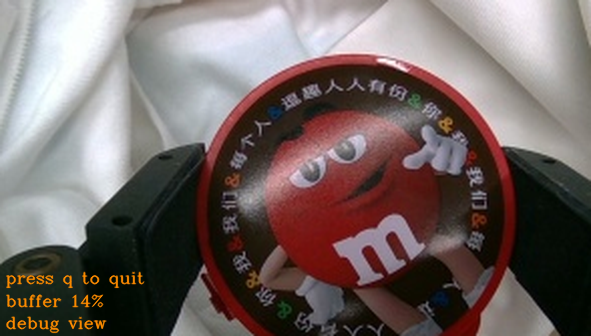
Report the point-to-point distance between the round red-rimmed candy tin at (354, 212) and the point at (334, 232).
Somewhere around 0.5 cm.
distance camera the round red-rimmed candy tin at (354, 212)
Its depth is about 7.7 cm.
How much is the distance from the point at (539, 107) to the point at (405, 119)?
Looks like 12.6 cm.
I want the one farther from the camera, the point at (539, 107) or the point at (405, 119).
the point at (539, 107)
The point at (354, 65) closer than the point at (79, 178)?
Yes.
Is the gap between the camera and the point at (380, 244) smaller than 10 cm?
Yes.
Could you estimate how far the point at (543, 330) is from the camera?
14.4 cm from the camera.
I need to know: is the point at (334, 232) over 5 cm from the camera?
Yes.
